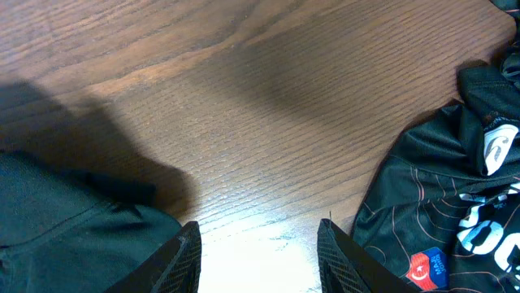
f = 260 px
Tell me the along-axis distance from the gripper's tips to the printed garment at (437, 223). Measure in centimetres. Approx. 10.8 centimetres.
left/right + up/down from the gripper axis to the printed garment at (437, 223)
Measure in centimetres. Right by 15.6 centimetres, down by 8.5 centimetres.
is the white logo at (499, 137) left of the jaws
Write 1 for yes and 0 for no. 0
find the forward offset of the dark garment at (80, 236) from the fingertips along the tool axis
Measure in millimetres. Approx. 87 millimetres.
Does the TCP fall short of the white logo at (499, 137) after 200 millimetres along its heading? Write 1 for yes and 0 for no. 0
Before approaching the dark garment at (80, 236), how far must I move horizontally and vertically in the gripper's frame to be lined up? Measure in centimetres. Left by 14.3 centimetres, down by 8.2 centimetres.
